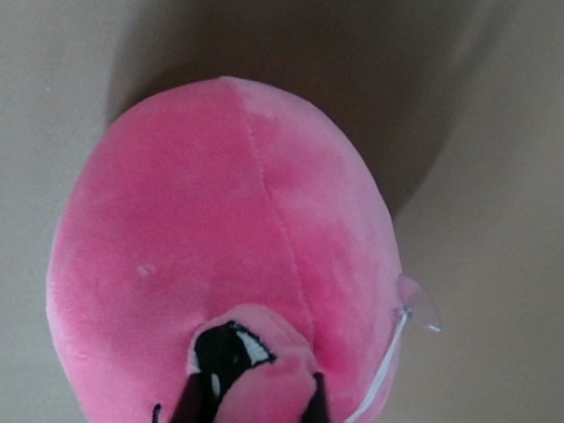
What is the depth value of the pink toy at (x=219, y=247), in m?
0.170

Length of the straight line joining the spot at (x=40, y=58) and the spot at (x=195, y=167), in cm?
9.9

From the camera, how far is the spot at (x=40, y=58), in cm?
22.4

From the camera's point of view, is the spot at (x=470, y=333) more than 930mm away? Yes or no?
No

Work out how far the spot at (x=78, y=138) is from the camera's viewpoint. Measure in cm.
25.1

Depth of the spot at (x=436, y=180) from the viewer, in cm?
27.9

